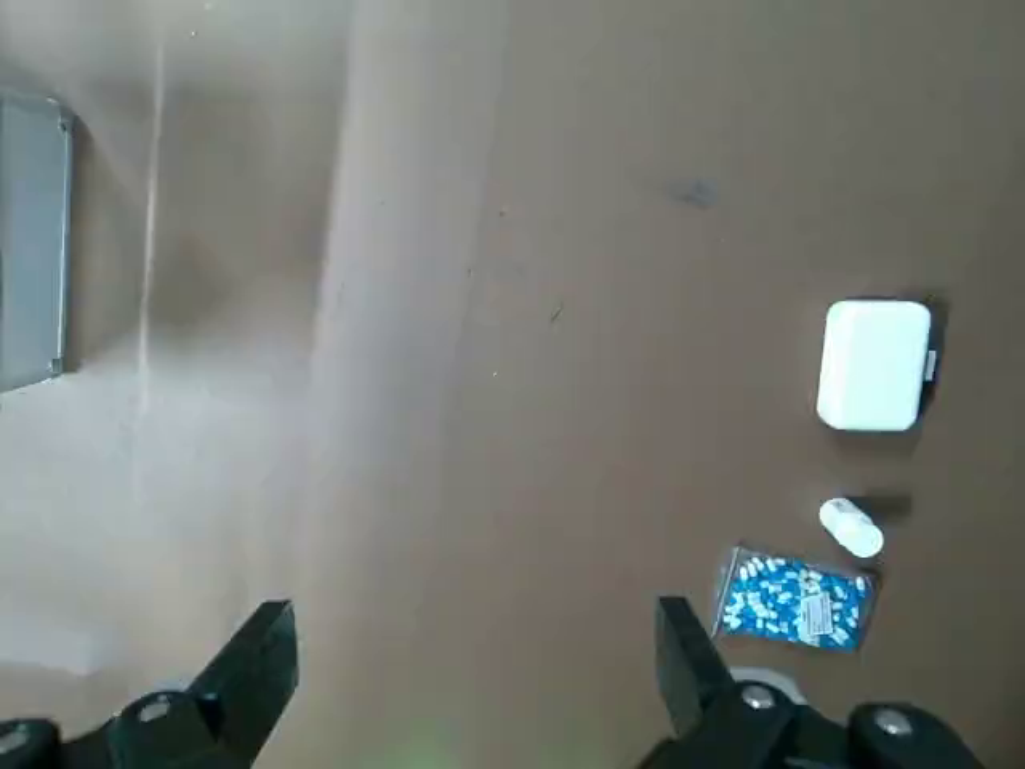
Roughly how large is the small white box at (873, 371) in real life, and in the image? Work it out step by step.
True span ≈ 10.8 cm
Endpoints: (867, 429), (881, 300)
Span in pixels = √((881 − 867)² + (429 − 300)²) = 130 px
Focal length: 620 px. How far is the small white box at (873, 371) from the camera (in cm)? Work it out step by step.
Depth = focal length × true span / span in pixels = 620 × 10.8 / 130 = 51.5 cm
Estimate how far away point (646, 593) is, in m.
0.60
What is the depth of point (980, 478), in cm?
55.6
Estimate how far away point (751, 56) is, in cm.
49.4
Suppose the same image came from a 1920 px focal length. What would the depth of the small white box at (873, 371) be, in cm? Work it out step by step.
Depth = focal length × true span / span in pixels = 1920 × 10.8 / 130 = 159.5 cm
